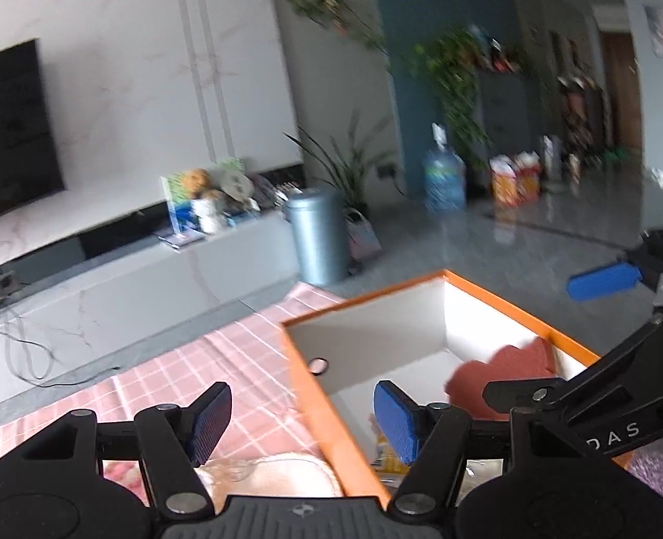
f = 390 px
Q: When you look at this picture and think about how far things are from the camera, which would you say is nearer, point (254,214) or point (403,328)? Tell me briefly.
A: Comparing how far point (254,214) and point (403,328) are from the camera, the nearer is point (403,328).
Q: From the camera's point of view, which is nearer: point (472,376) or point (479,86)? Tell me briefly.
A: In the comparison between point (472,376) and point (479,86), the closer to the camera is point (472,376).
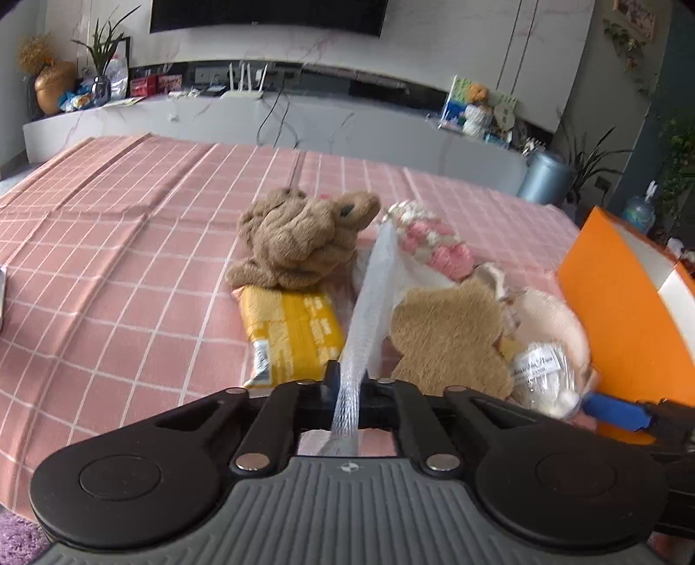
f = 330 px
Q: When you look at this picture and think about how far things are from the camera, which would you say is nearer, point (508,38) or point (491,388)? Tell me briefly.
A: Comparing how far point (508,38) and point (491,388) are from the camera, the nearer is point (491,388).
Q: From the camera's point of view, which is nearer: point (483,313) or point (286,120)? Tell me briefly.
A: In the comparison between point (483,313) and point (286,120), the closer to the camera is point (483,313).
